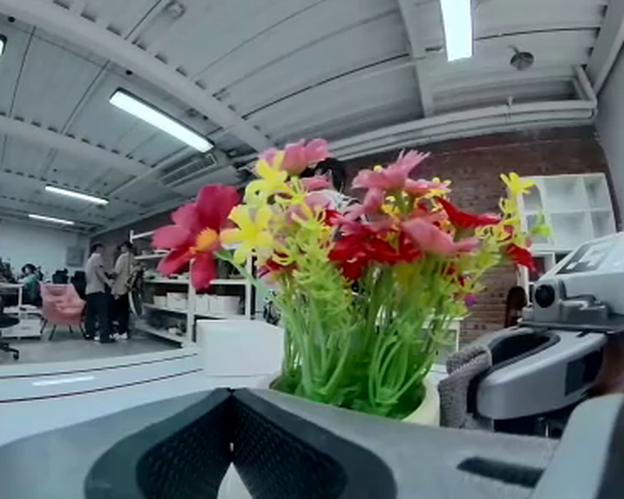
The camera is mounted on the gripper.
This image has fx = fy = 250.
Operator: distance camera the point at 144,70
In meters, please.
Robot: 1.637 m
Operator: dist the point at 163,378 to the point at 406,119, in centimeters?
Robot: 355.1 cm
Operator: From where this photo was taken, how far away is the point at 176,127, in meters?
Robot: 2.240 m
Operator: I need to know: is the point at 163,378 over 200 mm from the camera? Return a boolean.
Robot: true
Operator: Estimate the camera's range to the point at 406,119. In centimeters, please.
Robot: 305.2 cm
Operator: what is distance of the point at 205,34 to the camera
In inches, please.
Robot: 65.0 in
